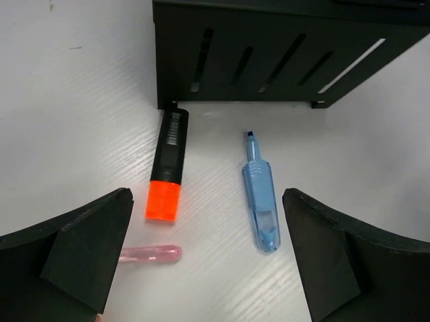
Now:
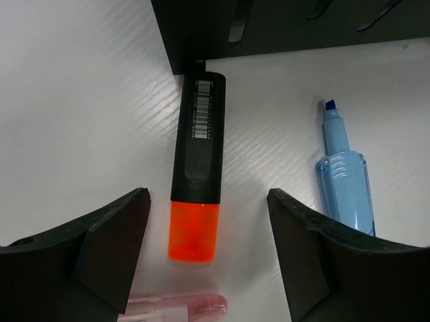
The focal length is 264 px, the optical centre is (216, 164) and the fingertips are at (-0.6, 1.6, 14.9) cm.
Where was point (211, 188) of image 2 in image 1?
[176, 174]
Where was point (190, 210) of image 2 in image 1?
[162, 186]
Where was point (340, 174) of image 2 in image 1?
[255, 171]
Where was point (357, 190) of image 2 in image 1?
[265, 183]
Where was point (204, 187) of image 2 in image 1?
[172, 172]
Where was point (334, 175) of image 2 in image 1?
[252, 172]
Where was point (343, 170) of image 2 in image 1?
[257, 170]
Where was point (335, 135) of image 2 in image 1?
[253, 150]
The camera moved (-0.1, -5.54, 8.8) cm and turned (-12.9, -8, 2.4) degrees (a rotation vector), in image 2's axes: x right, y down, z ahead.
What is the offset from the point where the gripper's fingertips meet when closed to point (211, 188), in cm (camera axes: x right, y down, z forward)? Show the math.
Match in image 1: (176, 174)
Lens distortion: small
With the camera's turn undone = (176, 174) rotated by (12.9, 8, -2.4) degrees = (212, 115)
Shift in y = 115 − 188 = -73 px
Pixels from centre = 115 − 164 = -49 px
Depth = (focal length × move down − pixels from centre × move ahead) / shift = (264 × (-5.54) − (-49) × 8.8) / (-73) = (-1462.56 − (-431.2)) / (-73) = -1031.36 / (-73) = 14.1 cm
Right of the camera = (x − centre x) × depth / focal length = (211 − 216) × 14.1 / 264 = -0.3 cm
Down from the camera = (y − centre y) × depth / focal length = (188 − 164) × 14.1 / 264 = 1.3 cm
Offset = (right, down, depth) − fingertips = (-0.3, 1.3, 14.1) − (-0.6, 1.6, 14.9) = (0.3, -0.3, -0.8) cm
Between the fingers? yes
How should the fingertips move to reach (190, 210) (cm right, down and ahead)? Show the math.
Match in image 1: (162, 186)
Lens distortion: small
With the camera's turn undone = (162, 186) rotated by (12.9, 8, -2.4) degrees = (199, 128)
Shift in y = 128 − 210 = -82 px
Pixels from centre = 128 − 164 = -36 px
Depth = (focal length × move down − pixels from centre × move ahead) / shift = (264 × (-5.54) − (-36) × 8.8) / (-82) = (-1462.56 − (-316.8)) / (-82) = -1145.76 / (-82) = 14.0 cm
Right of the camera = (x − centre x) × depth / focal length = (190 − 216) × 14.0 / 264 = -1.4 cm
Down from the camera = (y − centre y) × depth / focal length = (210 − 164) × 14.0 / 264 = 2.4 cm
Offset = (right, down, depth) − fingertips = (-1.4, 2.4, 14.0) − (-0.6, 1.6, 14.9) = (-0.8, 0.8, -0.9) cm
Between the fingers? yes
